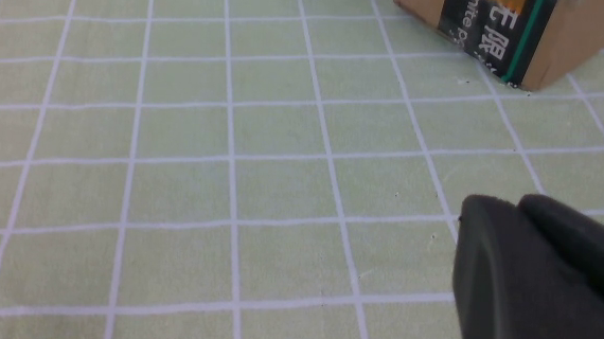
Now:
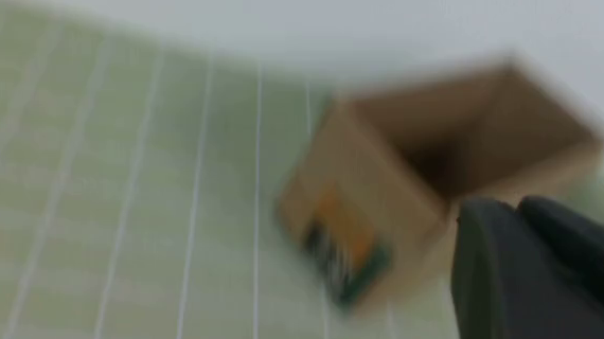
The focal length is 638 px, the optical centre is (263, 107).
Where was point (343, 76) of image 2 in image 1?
out of view
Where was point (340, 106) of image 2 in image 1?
out of view
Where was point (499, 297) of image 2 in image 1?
on the gripper
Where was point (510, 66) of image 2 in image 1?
out of view
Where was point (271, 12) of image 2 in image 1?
out of view
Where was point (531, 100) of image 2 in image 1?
out of view
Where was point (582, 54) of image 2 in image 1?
out of view
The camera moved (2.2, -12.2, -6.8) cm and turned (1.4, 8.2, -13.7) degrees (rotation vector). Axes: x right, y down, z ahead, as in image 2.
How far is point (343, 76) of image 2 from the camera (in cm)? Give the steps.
Match in image 1: out of view, so can't triangulate
Estimated depth ~ 66.3 cm
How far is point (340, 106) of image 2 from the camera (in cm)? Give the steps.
Match in image 1: out of view, so can't triangulate
Estimated depth ~ 40.7 cm
